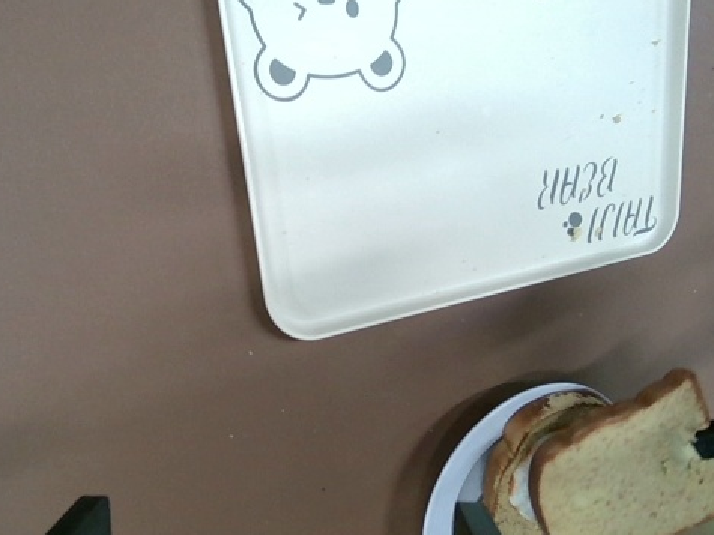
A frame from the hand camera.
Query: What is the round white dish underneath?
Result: The bread slices
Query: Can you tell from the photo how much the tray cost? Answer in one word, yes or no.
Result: No
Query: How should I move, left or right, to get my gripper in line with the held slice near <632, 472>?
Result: right
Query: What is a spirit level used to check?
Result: A spirit level is used to check whether a surface is perfectly horizontal or vertical.
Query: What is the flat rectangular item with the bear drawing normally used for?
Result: It is a tray, normally used for carrying or serving food and other items.
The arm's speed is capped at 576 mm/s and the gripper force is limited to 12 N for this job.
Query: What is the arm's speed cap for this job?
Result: The arm's speed is capped at 576 mm/s.
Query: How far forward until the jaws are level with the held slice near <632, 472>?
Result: ~24.5 cm
